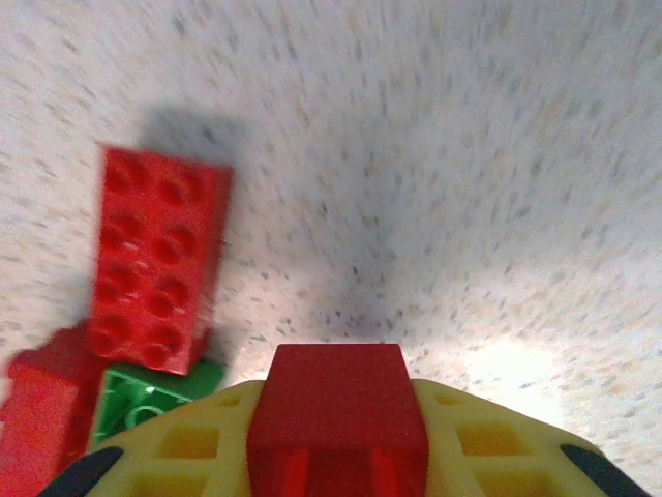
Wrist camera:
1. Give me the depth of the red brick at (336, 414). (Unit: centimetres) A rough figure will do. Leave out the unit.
7
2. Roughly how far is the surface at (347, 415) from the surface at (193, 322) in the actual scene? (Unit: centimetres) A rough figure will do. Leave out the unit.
6
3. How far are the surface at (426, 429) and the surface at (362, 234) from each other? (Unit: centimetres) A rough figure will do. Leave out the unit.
7
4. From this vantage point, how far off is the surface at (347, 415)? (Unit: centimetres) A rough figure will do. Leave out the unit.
7
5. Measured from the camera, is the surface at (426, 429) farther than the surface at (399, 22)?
No.
